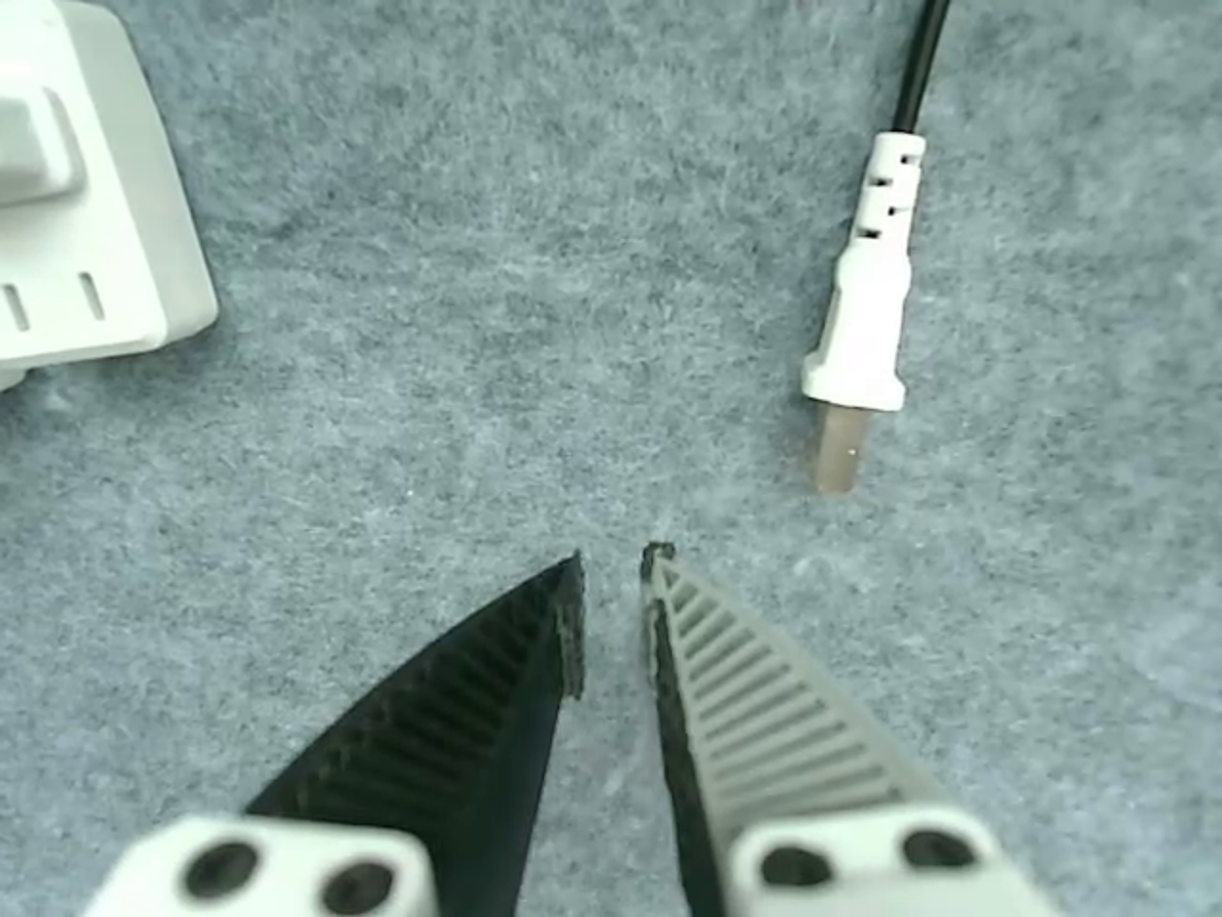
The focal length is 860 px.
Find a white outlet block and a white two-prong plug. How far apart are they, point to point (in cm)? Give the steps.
White outlet block: pixel (104, 272), depth ≈ 12.3 cm
White two-prong plug: pixel (850, 377), depth ≈ 12.3 cm
Gap in the image plane ≈ 10.8 cm
Depth gap = 12.3 − 12.3 = 0.0 cm
Distance = √(gap in the image plane² + depth gap²) = √(10.8² + 0.0²) = 10.8 cm
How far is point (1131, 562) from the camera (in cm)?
15.6
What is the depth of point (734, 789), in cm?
7.8
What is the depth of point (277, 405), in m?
0.153
